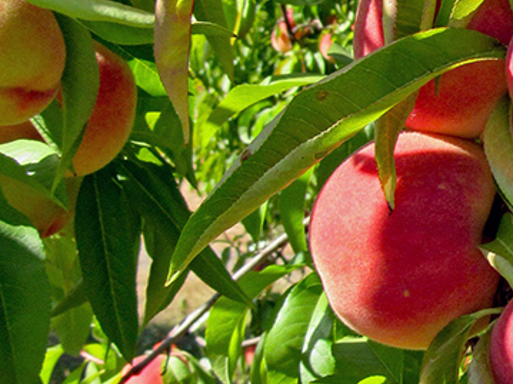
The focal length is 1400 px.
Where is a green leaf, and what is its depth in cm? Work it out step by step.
Location: (327, 123)
Edge pixels: (173, 257), (467, 29)
Size in the image = √((467 − 173)² + (257 − 29)²) = 372 px
Physical size ≈ 11.2 cm
Depth = focal length × physical size / size in the image = 1400 × 11.2 / 372 = 42.2 cm
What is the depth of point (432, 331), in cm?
47.4
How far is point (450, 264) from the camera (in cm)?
46.4
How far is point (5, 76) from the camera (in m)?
0.563
